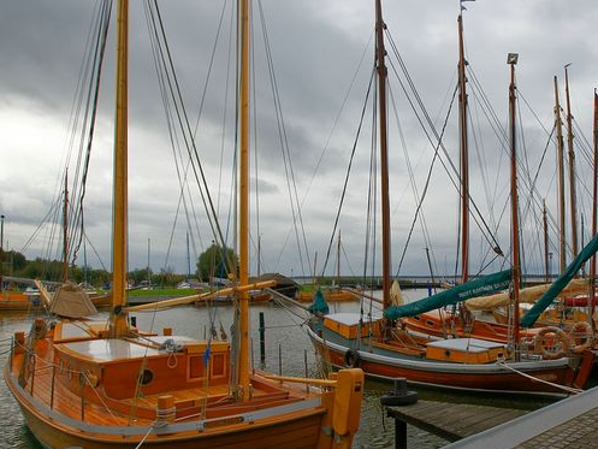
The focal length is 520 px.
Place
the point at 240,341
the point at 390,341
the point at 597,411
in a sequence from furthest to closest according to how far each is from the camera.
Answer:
the point at 390,341 > the point at 240,341 > the point at 597,411

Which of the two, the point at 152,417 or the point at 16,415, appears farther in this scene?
the point at 16,415

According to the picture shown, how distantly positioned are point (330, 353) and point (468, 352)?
5915mm

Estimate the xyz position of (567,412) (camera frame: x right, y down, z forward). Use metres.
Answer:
(3.63, 2.54, 6.53)

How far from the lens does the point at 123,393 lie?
9177mm

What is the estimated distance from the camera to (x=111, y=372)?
30.1ft

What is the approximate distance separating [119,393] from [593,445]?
7.37 m

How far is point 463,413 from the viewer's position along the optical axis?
825cm

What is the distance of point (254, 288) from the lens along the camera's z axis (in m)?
8.41

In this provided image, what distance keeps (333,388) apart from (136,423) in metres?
3.00

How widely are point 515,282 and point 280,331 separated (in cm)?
2464

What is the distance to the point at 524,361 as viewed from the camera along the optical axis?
14.0m

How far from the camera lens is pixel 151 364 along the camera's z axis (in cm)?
930

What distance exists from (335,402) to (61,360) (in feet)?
20.2

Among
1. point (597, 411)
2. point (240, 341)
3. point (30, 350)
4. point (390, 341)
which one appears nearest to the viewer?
point (597, 411)

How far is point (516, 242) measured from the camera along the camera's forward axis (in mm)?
14938

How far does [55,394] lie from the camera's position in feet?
34.8

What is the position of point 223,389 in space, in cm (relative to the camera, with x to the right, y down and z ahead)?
(-129, 295, 929)

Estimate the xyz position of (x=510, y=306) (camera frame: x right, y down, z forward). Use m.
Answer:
(6.42, 2.49, 14.89)

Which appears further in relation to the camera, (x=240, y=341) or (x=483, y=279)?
(x=483, y=279)

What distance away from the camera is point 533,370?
540 inches

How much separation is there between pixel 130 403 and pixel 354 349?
954 cm

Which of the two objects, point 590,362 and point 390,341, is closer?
point 590,362
